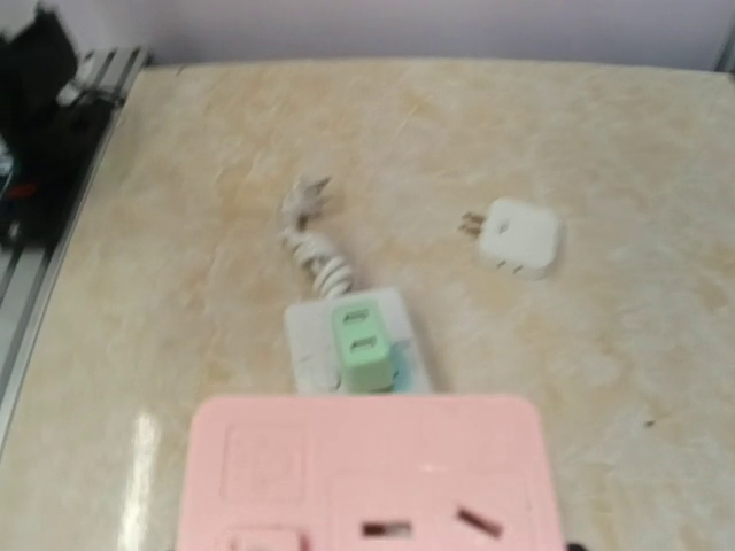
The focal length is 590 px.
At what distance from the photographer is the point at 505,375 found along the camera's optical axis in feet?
1.24

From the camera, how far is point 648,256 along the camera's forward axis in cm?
44.3

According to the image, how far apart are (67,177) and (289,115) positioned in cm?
21.6

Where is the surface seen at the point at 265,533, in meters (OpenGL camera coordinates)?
(-0.014, -0.038, -0.082)

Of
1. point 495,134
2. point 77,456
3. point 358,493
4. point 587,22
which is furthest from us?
point 587,22

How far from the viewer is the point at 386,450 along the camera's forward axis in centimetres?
9.2

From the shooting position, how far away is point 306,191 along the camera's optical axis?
0.46 m

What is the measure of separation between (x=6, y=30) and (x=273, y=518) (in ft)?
1.41

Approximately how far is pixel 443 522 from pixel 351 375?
0.22 m

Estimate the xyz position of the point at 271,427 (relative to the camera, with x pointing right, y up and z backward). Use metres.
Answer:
(-0.015, -0.025, -0.094)

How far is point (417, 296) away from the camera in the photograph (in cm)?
41.8

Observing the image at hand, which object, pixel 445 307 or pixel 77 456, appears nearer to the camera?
pixel 77 456

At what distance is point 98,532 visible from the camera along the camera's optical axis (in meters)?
0.31

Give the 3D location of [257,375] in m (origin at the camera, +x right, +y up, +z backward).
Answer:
(-0.068, -0.066, -0.377)

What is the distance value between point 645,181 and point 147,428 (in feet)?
1.51

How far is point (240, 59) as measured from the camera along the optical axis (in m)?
0.66

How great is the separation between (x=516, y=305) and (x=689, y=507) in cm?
17.9

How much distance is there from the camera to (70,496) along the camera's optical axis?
12.64 inches

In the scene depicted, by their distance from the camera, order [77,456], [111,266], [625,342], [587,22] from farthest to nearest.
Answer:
1. [587,22]
2. [111,266]
3. [625,342]
4. [77,456]

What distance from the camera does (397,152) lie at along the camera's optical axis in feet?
1.71

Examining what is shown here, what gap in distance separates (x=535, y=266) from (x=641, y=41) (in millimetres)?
428

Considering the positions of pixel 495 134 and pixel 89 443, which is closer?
pixel 89 443

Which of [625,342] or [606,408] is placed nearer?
[606,408]
